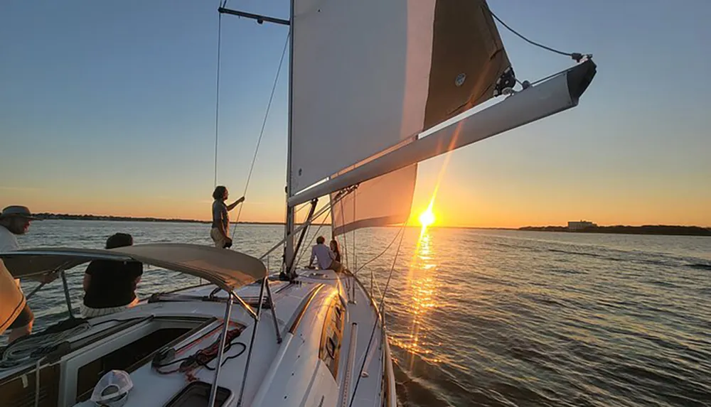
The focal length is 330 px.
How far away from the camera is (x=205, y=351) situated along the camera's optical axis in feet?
8.01

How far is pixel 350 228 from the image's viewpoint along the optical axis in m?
8.37

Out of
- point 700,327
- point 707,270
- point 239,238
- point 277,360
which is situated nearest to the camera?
point 277,360

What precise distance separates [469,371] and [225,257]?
626 centimetres

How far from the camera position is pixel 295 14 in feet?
18.2

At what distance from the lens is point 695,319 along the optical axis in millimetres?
11438

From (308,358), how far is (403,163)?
6.02ft

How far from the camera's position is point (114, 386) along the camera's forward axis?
68.2 inches

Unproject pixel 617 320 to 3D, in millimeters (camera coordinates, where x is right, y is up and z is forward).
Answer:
(8713, -3901, 10891)

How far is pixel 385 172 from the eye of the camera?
3191 mm

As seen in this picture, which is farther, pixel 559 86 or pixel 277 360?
pixel 277 360

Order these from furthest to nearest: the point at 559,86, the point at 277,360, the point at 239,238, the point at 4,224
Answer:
the point at 239,238 → the point at 4,224 → the point at 277,360 → the point at 559,86

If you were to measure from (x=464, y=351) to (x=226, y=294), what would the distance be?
20.0 feet

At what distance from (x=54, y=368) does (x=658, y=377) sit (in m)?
10.0

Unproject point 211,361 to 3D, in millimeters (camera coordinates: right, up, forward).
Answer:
(-1028, -1132, 2338)

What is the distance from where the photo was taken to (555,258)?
31.2m

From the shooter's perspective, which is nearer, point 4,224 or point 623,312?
point 4,224

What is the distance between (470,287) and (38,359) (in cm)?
1591

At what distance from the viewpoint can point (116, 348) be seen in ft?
8.87

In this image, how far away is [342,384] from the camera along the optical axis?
2979 mm

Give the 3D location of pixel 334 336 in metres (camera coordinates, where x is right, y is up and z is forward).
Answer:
(-0.24, -1.53, 3.77)

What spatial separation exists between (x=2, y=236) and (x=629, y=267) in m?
33.8

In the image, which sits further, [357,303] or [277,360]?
[357,303]
